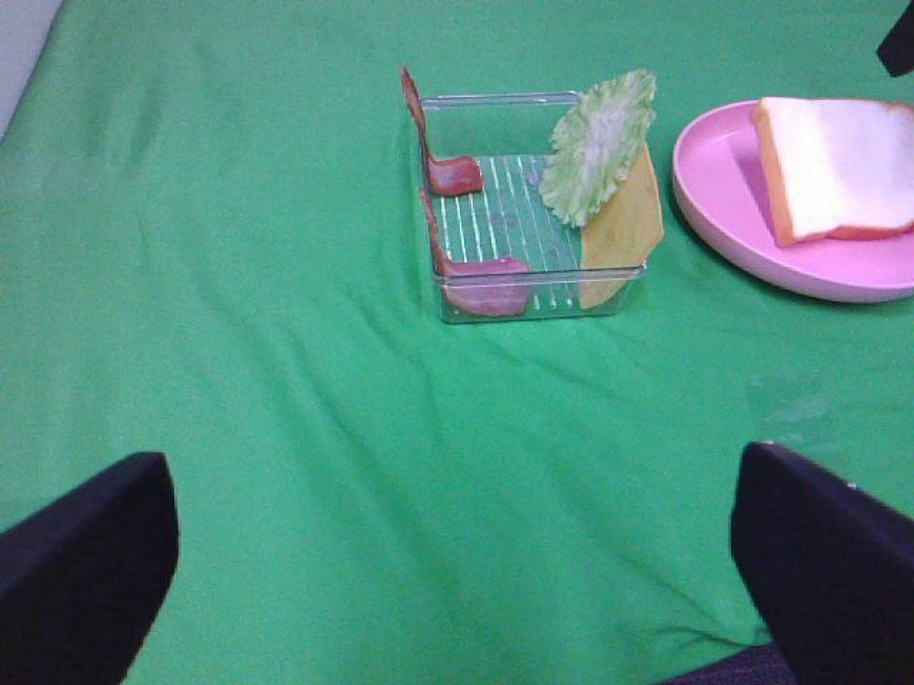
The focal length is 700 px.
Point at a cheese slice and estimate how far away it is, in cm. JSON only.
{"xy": [626, 243], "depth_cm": 45.0}
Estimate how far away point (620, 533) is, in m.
0.373
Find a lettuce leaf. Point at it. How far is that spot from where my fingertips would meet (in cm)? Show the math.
Where the fingertips would meet: at (453, 496), depth ≈ 12.1 cm
Lettuce leaf: at (609, 144), depth ≈ 49.1 cm
Ahead = object depth - fingertip depth = 49.1 - 12.1 = 37.0 cm
Right of the fingertips ≈ 10.8 cm
Down from the fingertips ≈ -14.7 cm
Distance = sqrt(ahead^2 + right^2 + down^2) = sqrt(37.0^2 + 10.8^2 + (-14.7)^2) = 41.3 cm
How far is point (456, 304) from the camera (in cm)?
44.4
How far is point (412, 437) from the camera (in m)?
0.404
